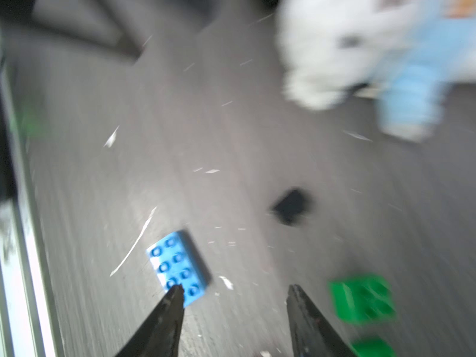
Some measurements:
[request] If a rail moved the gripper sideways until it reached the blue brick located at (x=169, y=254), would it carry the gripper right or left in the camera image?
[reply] left
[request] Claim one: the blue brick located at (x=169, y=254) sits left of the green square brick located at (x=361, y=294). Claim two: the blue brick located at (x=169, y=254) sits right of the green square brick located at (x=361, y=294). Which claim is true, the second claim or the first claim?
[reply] the first claim
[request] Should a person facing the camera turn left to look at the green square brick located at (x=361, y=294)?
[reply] yes
